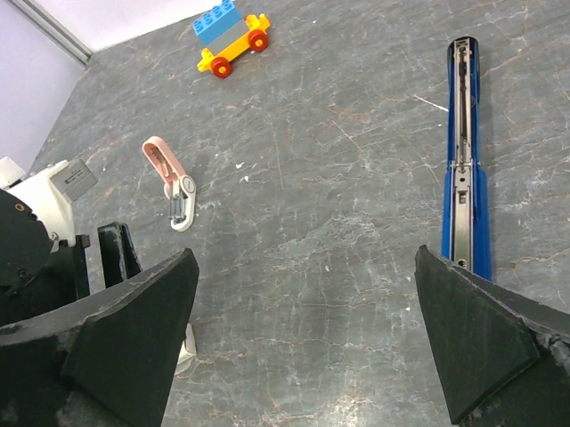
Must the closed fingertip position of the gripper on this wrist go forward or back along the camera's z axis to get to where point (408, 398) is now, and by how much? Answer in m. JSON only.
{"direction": "forward", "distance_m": 0.113}

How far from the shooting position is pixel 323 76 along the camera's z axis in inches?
18.14

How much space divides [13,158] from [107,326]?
86.5 cm

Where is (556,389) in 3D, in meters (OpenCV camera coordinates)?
(0.046, 0.030, 0.062)

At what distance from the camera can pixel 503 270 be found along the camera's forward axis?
0.269 metres

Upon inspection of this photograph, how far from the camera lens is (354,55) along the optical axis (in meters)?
0.452

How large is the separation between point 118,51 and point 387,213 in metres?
0.713

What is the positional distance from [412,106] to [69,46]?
0.821 m

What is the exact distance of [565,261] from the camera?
0.252 meters

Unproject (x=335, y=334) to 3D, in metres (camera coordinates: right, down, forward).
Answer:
(0.041, 0.098, 0.310)

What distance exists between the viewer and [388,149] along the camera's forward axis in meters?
0.367

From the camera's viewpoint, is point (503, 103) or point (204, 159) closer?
point (503, 103)

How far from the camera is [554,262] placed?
25.5 centimetres

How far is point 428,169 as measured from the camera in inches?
13.21

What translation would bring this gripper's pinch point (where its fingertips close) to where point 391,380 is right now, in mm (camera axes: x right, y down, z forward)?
(70, 104, 124)

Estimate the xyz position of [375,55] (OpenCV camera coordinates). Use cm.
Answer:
(10.4, -18.1, 43.5)

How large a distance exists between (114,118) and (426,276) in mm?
657

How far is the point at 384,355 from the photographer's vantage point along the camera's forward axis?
0.931 ft

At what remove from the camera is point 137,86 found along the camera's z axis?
0.682 metres

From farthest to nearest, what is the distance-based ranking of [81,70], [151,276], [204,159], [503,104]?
[81,70] > [204,159] > [503,104] > [151,276]

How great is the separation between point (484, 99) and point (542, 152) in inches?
3.02

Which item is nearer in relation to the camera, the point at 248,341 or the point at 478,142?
the point at 478,142

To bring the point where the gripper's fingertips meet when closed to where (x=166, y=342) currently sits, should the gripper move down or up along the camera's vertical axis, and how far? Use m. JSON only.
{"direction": "down", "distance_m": 0.023}

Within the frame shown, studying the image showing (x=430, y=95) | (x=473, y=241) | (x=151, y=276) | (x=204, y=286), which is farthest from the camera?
(x=204, y=286)

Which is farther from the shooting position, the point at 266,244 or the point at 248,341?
the point at 266,244

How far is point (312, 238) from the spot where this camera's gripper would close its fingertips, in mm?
214

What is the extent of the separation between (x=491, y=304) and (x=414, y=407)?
0.688 ft
